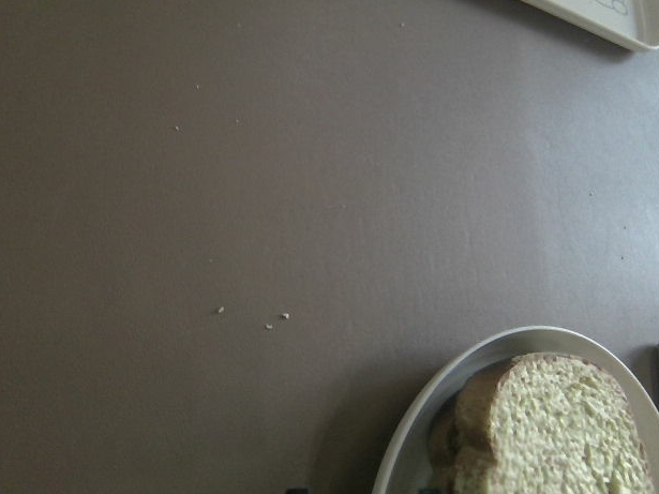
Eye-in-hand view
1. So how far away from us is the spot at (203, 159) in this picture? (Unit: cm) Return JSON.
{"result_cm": 21.2}
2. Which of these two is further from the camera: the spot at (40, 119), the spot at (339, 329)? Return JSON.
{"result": "spot at (339, 329)"}
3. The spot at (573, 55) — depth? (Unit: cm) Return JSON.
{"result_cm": 34.5}
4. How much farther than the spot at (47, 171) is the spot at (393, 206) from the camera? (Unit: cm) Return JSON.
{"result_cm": 6.7}
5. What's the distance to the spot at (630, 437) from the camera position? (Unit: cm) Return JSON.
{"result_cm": 22.9}
